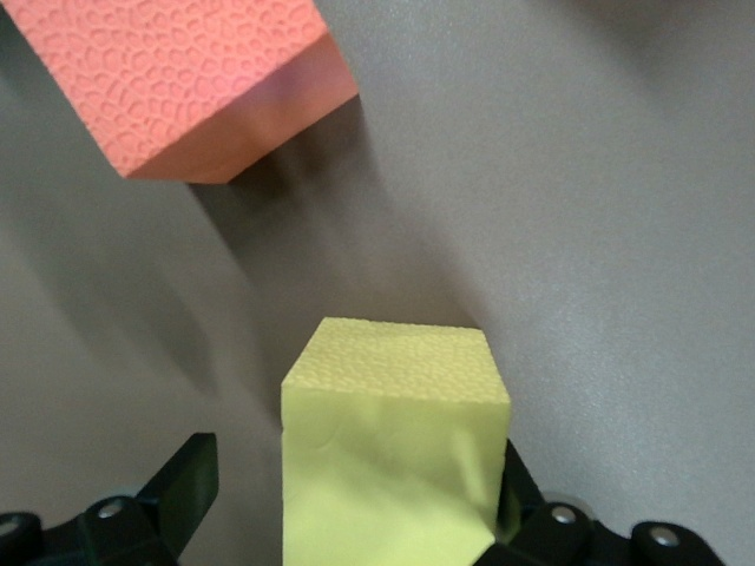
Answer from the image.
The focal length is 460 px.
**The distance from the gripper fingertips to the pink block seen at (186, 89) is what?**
About 128 mm from the pink block seen at (186, 89).

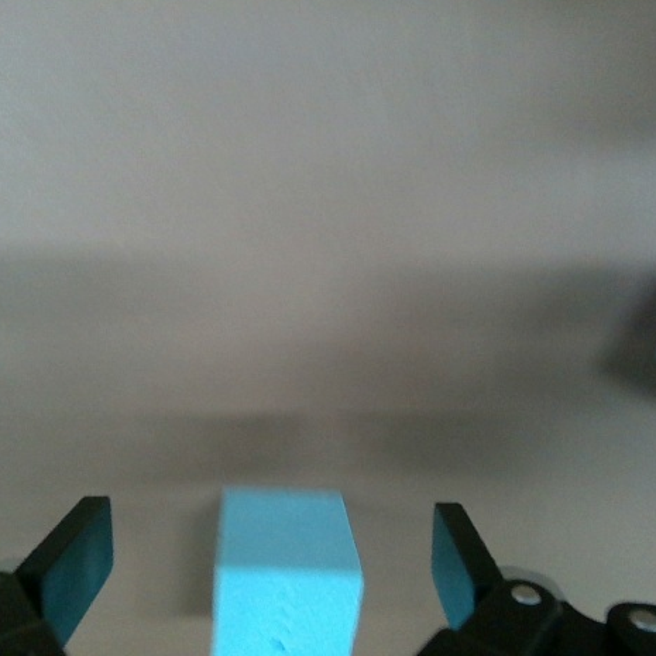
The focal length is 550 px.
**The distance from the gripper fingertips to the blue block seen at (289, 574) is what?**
About 62 mm from the blue block seen at (289, 574).

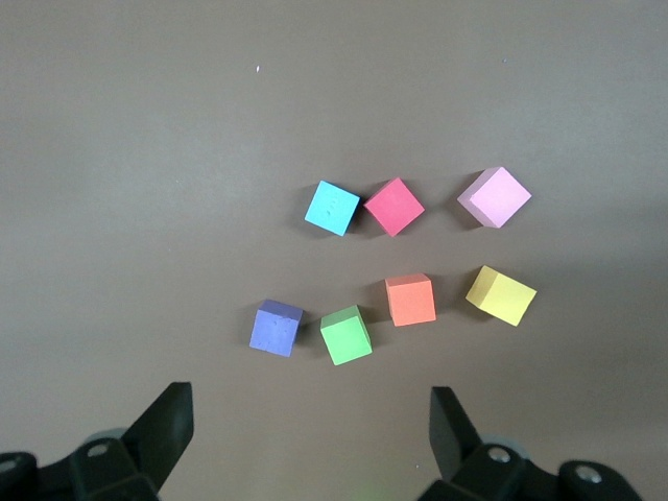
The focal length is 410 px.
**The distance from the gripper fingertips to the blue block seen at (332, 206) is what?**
About 417 mm from the blue block seen at (332, 206).

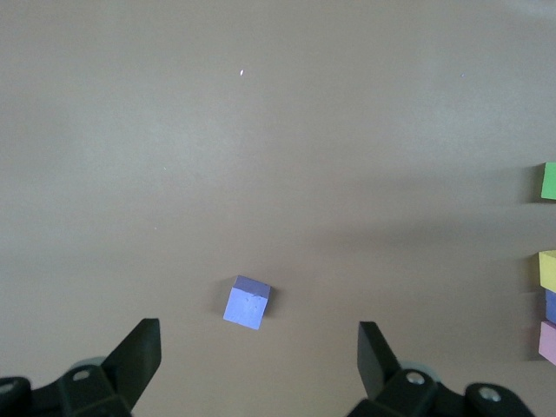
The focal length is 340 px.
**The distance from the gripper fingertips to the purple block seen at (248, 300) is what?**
About 399 mm from the purple block seen at (248, 300).

